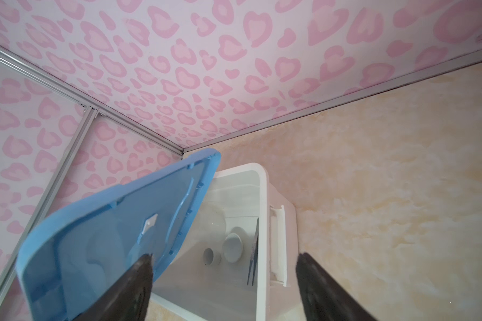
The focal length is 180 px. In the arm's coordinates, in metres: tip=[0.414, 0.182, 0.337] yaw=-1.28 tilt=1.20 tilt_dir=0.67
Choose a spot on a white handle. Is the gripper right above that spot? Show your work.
White handle: pixel (277, 214)
Where the gripper would land: (359, 277)
Offset right in the picture ≈ -0.050 m
Offset up in the picture ≈ 0.074 m
Picture right, in the arm's axes = (cos(yaw), sin(yaw)) = (cos(-1.28), sin(-1.28)) = (0.287, -0.958)
Picture up, in the arm's axes = (-sin(yaw), cos(yaw)) = (0.958, 0.287)
Move = offset right × picture right + offset up × picture up = -0.050 × (0.287, -0.958) + 0.074 × (0.958, 0.287) = (0.057, 0.069) m
Target = tip + move = (0.414, 0.182) + (0.057, 0.069) = (0.471, 0.251) m
Length of the move = √(0.057² + 0.069²) = 0.089 m
Lined up (within 0.02 m)? 0.089 ≥ 0.02, so no
